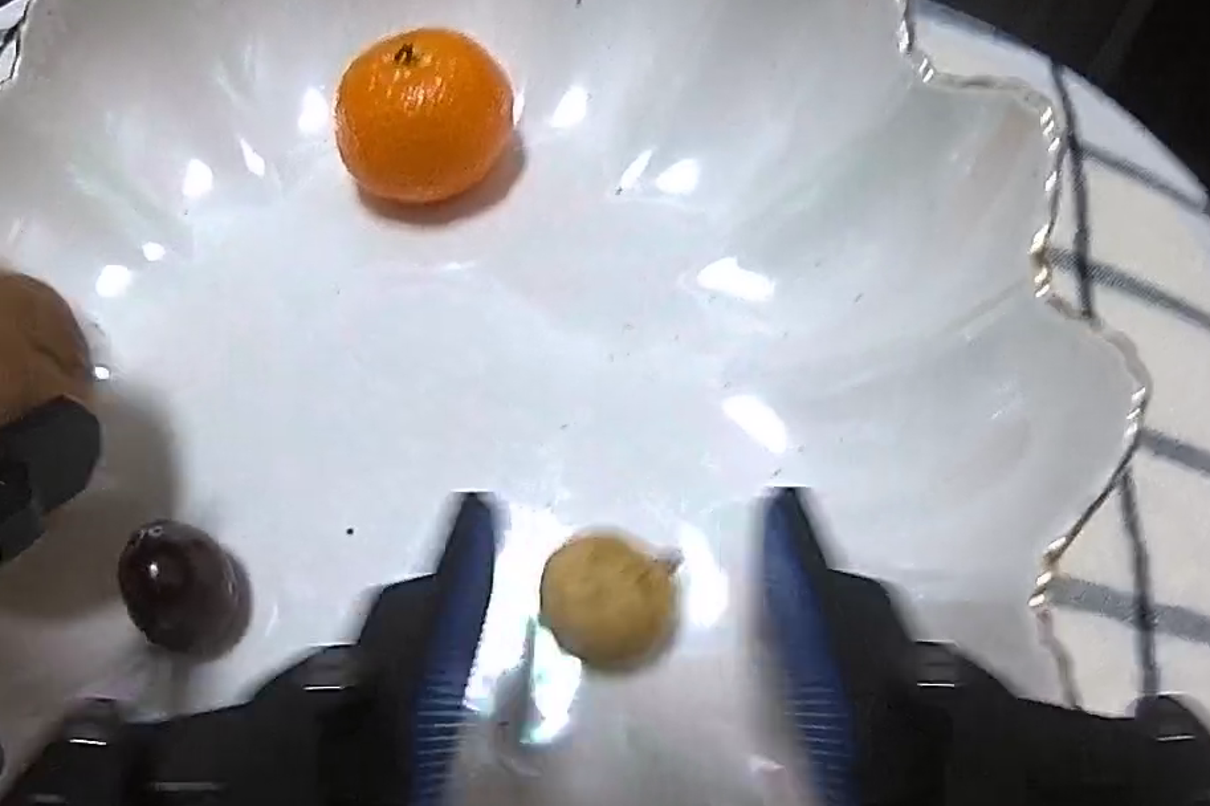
Input: Thinking about their actual sizes, which is smaller, the small orange mandarin at pixel [427, 100] or the dark cherry-like fruit at pixel [184, 590]?
[A] the small orange mandarin [B] the dark cherry-like fruit
Output: [B] the dark cherry-like fruit
Input: Does moving the dark cherry-like fruit at pixel [184, 590] to where the white scalloped bowl at pixel [758, 255] is mean moving it farther from the camera or closer to the camera?
[A] farther [B] closer
Output: [A] farther
Input: From what you can see on screen, is the white scalloped bowl at pixel [758, 255] up or down from the dark cherry-like fruit at pixel [184, 590]?
[A] up [B] down
Output: [A] up
Input: So if the small orange mandarin at pixel [427, 100] were to go to where the dark cherry-like fruit at pixel [184, 590] is, what's that move in the camera's left/right, up/down and forward/back?
[A] 4 centimetres left, 11 centimetres down, 5 centimetres back [B] 4 centimetres right, 11 centimetres down, 5 centimetres back [C] 4 centimetres right, 11 centimetres up, 5 centimetres back [D] 4 centimetres left, 11 centimetres up, 5 centimetres back
Output: [A] 4 centimetres left, 11 centimetres down, 5 centimetres back
Input: The dark cherry-like fruit at pixel [184, 590] is the target. Which way does the white scalloped bowl at pixel [758, 255] have to move in the image to reach it, right or left?
[A] right [B] left
Output: [B] left
